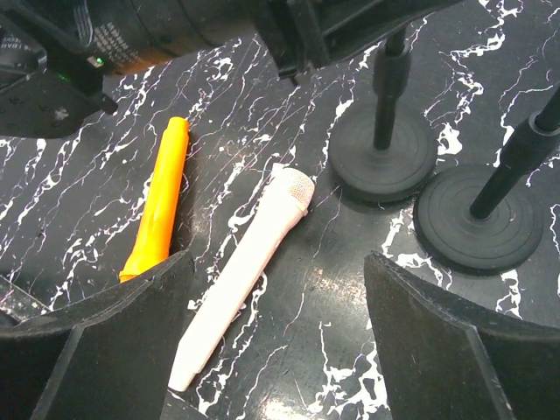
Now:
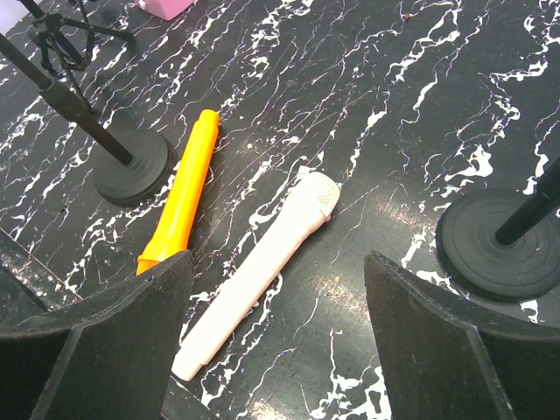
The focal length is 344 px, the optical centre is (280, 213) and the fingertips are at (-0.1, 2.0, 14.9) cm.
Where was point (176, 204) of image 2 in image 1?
[153, 215]
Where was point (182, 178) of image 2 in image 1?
[157, 189]
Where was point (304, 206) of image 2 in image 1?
[281, 202]
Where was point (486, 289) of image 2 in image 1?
[466, 264]
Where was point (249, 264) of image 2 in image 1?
[232, 267]
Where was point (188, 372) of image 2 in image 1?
[182, 382]
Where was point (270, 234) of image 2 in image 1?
[250, 235]
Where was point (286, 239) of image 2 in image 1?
[266, 237]
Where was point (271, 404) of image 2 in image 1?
[268, 404]
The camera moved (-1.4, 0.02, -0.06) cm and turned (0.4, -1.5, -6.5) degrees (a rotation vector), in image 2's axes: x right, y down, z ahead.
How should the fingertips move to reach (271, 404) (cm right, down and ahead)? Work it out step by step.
Match in image 1: (268, 404)
Lens distortion: small
Corrected for the turn = (268, 404) rotated by (-0.4, 1.5, 6.5) degrees = (255, 405)
Parallax in x = 255 - 271 = -16 px
Pixels from centre = 255 - 280 = -25 px
Depth = (focal length * move right - pixels from centre * move ahead) / parallax = (344 * (-1.4) - (-25) * (-0.06)) / (-16) = (-481.6 - 1.5) / (-16) = -483.1 / (-16) = 30.2 cm
Right of the camera = (x - centre x) * depth / focal length = (271 - 280) * 30.2 / 344 = -0.8 cm
Down from the camera = (y - centre y) * depth / focal length = (404 - 213) * 30.2 / 344 = 16.8 cm
From the fingertips = (right, down, depth) - fingertips = (-0.8, 16.8, 30.2) - (-0.1, 2.0, 14.9) = (-0.7, 14.8, 15.3) cm
Between the fingers? no
